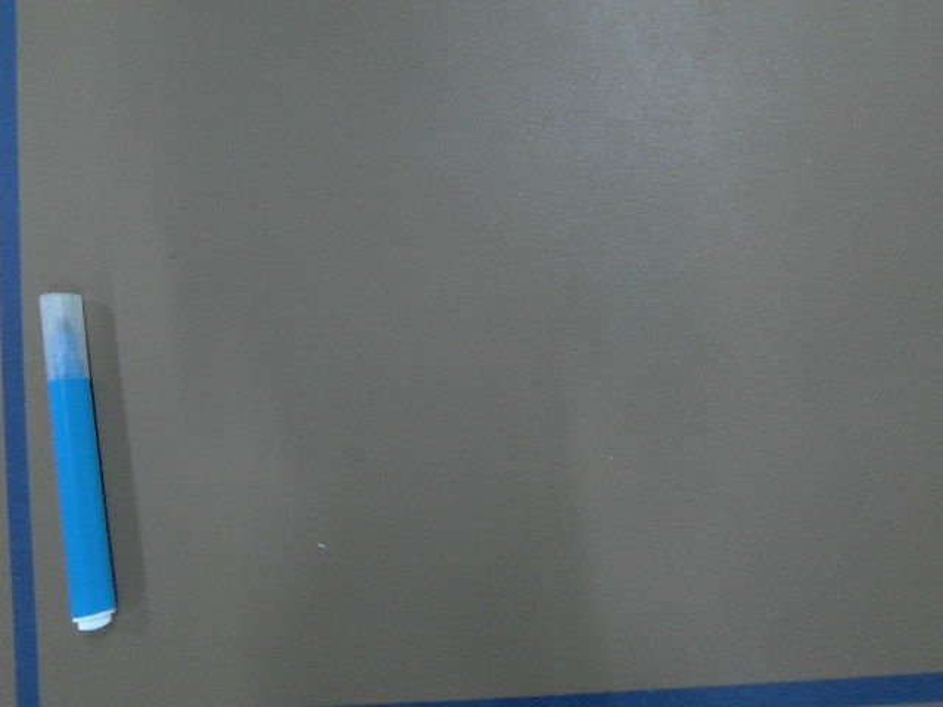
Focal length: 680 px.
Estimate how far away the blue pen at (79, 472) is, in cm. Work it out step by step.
Real size ≈ 13.3 cm
Edge pixels: (61, 293), (95, 629)
Size in pixels = √((95 − 61)² + (629 − 293)²) = 338 px
Depth = focal length × real size / size in pixels = 680 × 13.3 / 338 = 26.8 cm
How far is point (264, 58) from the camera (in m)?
0.287
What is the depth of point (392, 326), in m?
0.270
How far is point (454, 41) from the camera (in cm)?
27.8
